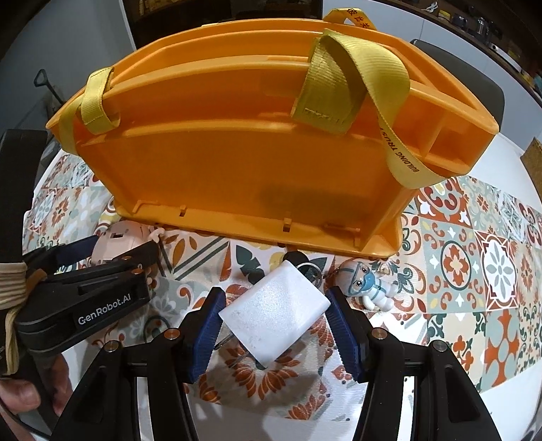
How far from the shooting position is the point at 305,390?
0.12 metres

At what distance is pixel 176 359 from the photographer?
6.0 centimetres

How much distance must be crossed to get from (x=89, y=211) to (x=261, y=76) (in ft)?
0.97

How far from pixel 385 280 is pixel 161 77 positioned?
0.665 ft

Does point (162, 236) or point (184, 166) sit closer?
point (184, 166)

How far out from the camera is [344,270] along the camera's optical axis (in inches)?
5.75

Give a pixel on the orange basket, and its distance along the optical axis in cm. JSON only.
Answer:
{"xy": [236, 162], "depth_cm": 11.9}

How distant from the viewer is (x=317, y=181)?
12.2 centimetres

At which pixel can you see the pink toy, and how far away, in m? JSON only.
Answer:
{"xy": [119, 240], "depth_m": 0.156}

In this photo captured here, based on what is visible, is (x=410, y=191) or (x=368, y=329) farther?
(x=410, y=191)

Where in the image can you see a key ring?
(312, 271)

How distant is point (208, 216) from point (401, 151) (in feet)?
0.52

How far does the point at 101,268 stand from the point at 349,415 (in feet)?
0.66

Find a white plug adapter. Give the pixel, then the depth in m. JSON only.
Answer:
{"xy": [275, 311], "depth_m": 0.097}

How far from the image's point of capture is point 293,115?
0.234 ft

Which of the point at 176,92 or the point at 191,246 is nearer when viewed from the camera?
the point at 176,92

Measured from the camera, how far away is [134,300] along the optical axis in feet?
0.32

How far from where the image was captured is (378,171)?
0.324ft

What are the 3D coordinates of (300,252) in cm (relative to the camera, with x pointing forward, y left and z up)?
(17.9, -2.5, -2.6)

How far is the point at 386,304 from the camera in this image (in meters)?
0.14

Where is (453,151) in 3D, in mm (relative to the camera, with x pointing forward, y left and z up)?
(69, -81, 33)
